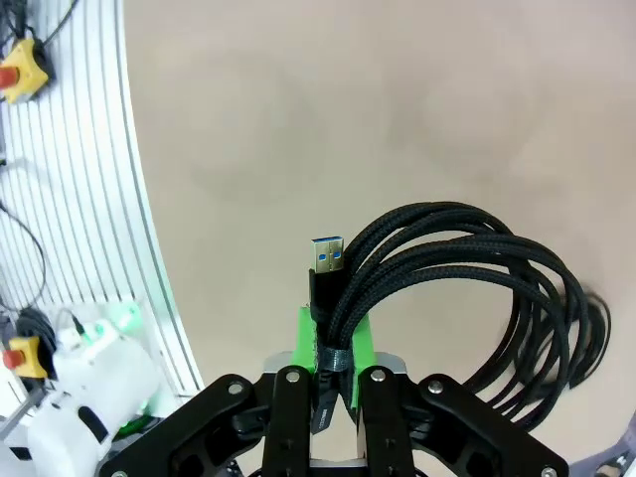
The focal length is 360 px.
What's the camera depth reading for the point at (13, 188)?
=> About 47.4 cm
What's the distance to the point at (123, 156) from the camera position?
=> About 44.1 cm
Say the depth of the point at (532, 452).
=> About 7.0 cm
